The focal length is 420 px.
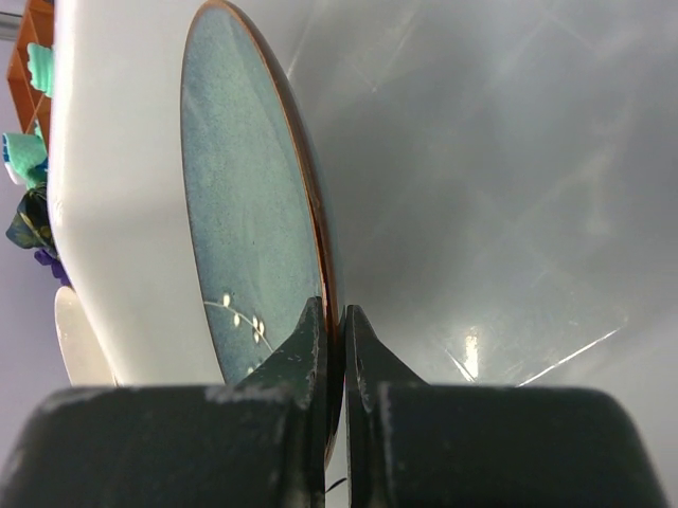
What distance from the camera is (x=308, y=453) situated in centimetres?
4.9

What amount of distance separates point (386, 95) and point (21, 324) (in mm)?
717

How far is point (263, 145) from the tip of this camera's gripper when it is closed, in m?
0.09

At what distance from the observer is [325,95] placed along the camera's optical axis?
10.23 inches

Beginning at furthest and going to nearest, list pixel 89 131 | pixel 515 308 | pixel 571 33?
pixel 89 131
pixel 515 308
pixel 571 33

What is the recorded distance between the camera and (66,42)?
203 millimetres

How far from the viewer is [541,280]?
193 millimetres

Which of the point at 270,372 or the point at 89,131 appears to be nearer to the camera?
the point at 270,372

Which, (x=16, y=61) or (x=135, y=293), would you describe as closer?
(x=135, y=293)

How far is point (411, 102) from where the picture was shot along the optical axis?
0.22 m

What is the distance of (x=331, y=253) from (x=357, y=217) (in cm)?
15.1

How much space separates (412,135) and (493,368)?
0.13m

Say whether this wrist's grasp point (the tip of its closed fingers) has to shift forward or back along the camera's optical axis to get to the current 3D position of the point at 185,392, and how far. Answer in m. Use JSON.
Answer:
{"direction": "back", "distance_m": 0.116}

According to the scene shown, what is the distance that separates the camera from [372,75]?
0.23m

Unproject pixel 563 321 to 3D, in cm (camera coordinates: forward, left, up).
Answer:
(19.1, -10.2, -2.9)

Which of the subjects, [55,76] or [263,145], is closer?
[263,145]

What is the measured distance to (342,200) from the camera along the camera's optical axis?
26.7cm

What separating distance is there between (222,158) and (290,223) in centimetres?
7.1

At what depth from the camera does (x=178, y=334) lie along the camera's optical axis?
0.910 feet

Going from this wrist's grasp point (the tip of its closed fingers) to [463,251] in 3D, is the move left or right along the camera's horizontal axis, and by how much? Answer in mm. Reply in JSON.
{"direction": "right", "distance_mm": 65}

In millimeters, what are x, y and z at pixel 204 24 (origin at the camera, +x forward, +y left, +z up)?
(176, 59, 100)

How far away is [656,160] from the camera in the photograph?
0.16 m

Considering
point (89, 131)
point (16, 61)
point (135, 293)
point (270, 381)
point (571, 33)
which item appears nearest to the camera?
point (270, 381)

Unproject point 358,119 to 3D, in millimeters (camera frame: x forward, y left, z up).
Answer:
(245, -9, 83)

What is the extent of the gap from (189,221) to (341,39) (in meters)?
0.15

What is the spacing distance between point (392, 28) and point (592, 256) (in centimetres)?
15.0

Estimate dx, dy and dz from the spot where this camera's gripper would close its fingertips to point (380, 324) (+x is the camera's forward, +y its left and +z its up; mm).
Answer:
(118, -26, -23)
